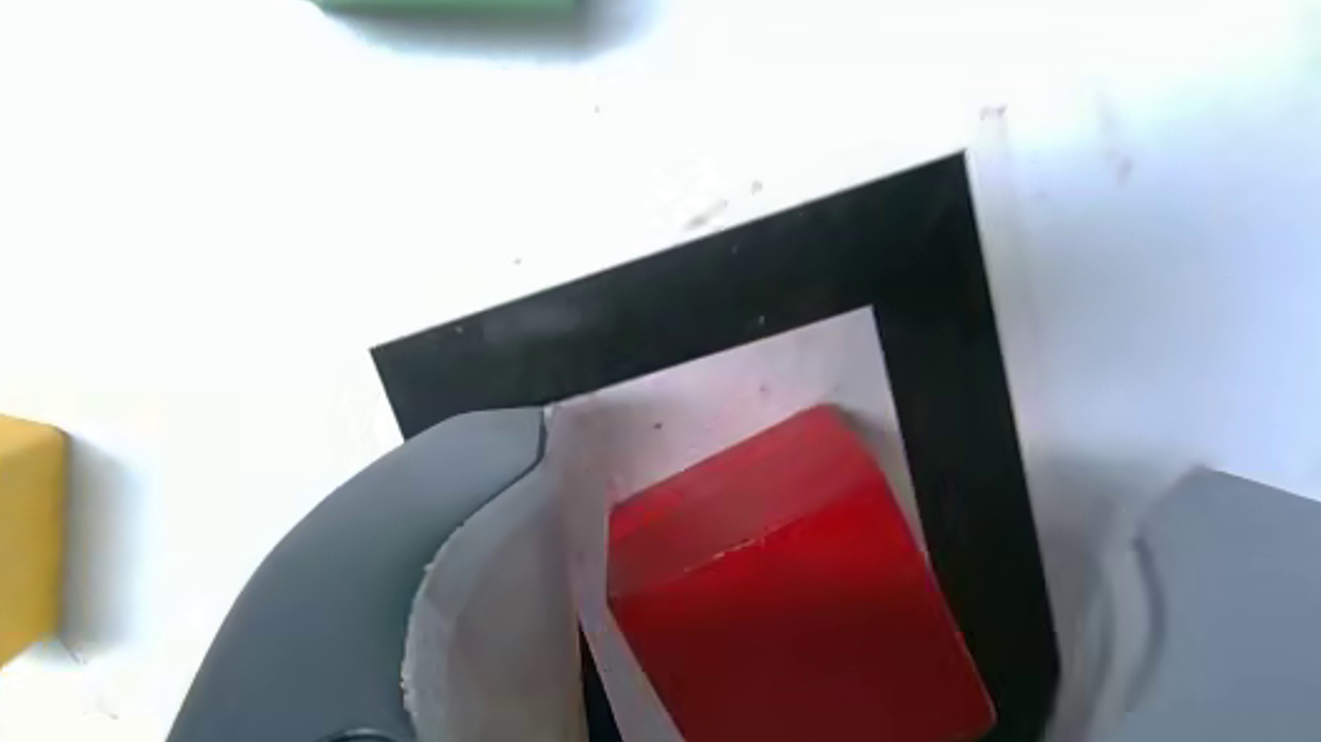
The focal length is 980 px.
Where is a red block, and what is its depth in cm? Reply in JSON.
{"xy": [778, 605], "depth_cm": 12.6}
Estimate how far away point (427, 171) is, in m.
0.15
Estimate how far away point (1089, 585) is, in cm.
16.8
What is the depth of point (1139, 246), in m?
0.15
